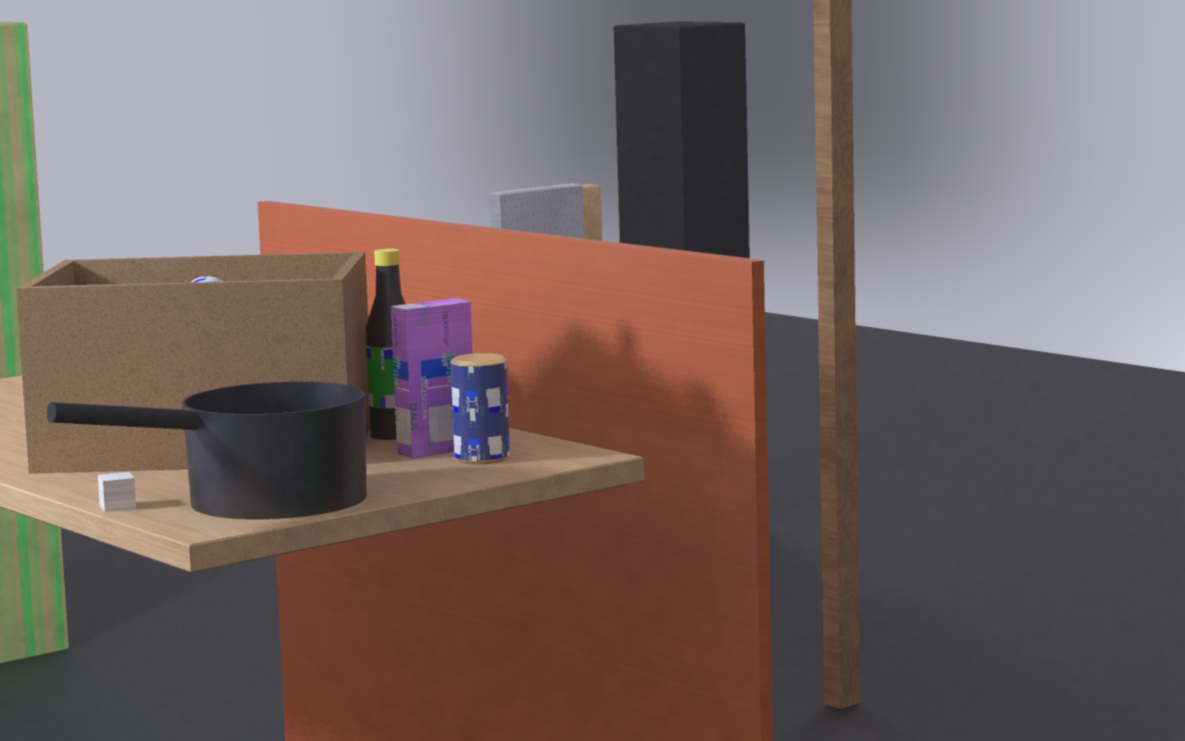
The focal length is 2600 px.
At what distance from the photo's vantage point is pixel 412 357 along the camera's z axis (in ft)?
10.041

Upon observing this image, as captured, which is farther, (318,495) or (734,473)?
(734,473)

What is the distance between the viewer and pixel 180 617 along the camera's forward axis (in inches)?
206.55

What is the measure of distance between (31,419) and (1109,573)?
2916 millimetres

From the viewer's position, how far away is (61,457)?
3.053 meters

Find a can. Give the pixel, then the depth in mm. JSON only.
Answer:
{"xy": [480, 408], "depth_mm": 3017}

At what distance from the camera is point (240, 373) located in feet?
9.950

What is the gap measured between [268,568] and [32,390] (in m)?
2.621

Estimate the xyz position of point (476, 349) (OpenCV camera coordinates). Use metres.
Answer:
(-0.160, -0.029, 3.574)

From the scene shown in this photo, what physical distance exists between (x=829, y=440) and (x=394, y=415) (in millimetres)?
1400

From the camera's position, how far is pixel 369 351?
125.50 inches

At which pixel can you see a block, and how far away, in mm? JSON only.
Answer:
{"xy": [117, 492], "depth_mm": 2843}

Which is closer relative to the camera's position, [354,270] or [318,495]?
[318,495]

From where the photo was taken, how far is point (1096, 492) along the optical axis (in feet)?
20.082

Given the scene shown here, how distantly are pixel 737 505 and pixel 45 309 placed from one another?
0.863m

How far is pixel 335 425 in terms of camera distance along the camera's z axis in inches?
110.02

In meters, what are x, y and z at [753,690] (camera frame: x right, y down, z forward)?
(0.198, 0.395, 3.207)

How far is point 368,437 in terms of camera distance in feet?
10.543

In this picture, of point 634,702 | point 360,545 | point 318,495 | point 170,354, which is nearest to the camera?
point 318,495
